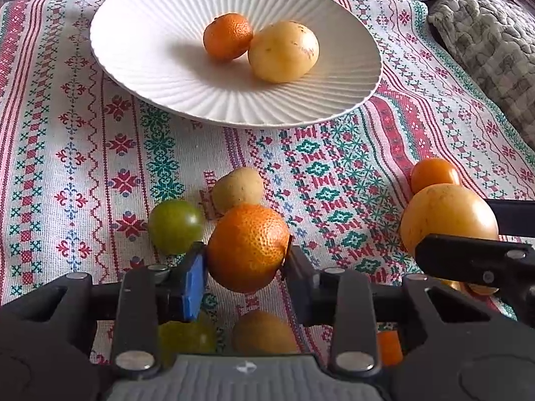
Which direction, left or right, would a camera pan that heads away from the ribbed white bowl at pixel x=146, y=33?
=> right
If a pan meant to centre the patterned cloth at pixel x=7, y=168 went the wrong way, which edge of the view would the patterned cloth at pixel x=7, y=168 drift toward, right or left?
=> left
